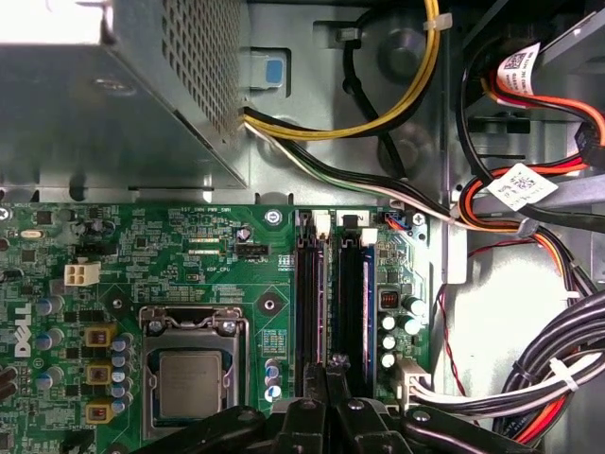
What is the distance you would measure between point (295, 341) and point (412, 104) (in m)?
0.121

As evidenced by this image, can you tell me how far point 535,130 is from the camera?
196 mm

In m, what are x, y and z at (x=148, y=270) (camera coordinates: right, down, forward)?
(-0.075, 0.019, 0.185)

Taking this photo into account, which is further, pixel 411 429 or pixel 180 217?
pixel 180 217

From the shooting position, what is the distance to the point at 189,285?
185 millimetres

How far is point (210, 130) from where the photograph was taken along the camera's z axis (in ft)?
0.342

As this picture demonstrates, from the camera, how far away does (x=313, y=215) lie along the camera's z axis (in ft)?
0.607

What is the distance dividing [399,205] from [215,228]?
0.303 ft

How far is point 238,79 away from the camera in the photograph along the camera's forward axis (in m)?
0.156

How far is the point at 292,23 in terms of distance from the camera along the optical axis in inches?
7.83

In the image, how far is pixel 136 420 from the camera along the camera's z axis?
0.602ft

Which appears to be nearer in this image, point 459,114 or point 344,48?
point 459,114

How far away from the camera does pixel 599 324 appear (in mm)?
133

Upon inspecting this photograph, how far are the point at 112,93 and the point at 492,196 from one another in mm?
145

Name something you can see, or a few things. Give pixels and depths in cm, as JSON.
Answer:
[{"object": "narrow blue strip", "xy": [371, 292], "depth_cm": 16.3}, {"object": "green motherboard", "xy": [190, 256], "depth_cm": 18.6}]

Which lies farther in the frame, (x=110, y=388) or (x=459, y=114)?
(x=110, y=388)

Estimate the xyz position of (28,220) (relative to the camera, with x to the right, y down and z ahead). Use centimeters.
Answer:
(-13.5, -0.6, 18.3)

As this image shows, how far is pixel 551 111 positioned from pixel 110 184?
0.217 m
